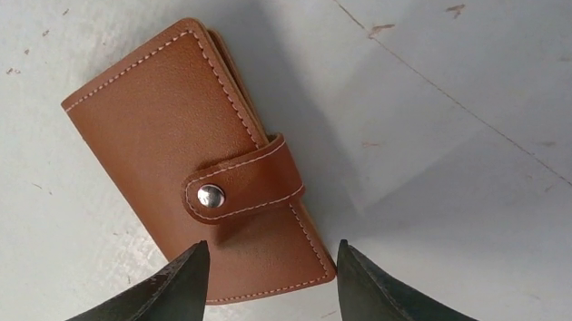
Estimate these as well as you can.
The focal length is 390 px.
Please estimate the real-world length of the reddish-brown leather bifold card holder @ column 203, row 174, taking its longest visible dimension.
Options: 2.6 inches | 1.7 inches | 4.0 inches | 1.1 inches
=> 4.0 inches
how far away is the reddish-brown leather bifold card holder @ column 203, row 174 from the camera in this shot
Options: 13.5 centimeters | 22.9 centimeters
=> 13.5 centimeters
